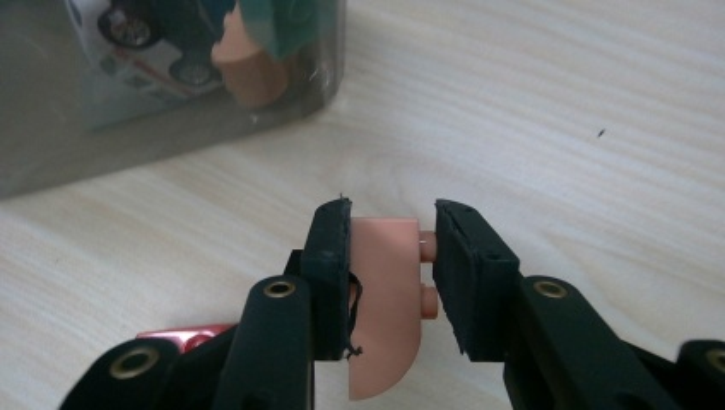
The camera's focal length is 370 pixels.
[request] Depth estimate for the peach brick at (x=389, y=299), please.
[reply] 10 cm
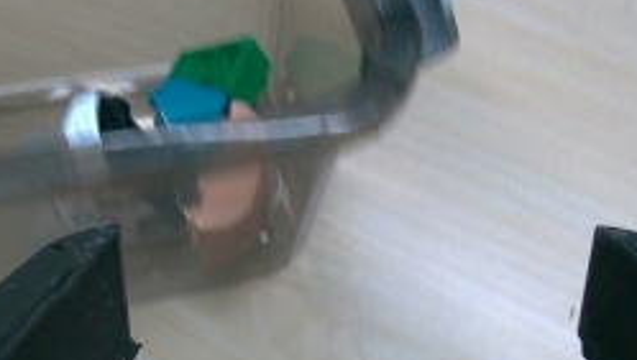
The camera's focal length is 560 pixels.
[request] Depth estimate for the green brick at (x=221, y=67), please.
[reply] 26 cm
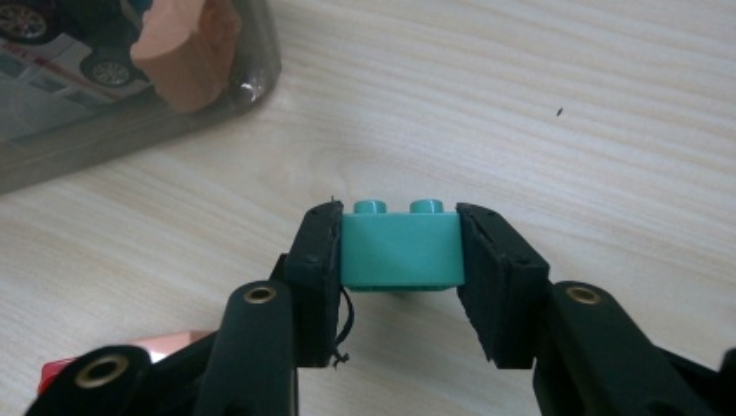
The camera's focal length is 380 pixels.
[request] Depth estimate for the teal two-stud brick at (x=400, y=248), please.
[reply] 9 cm
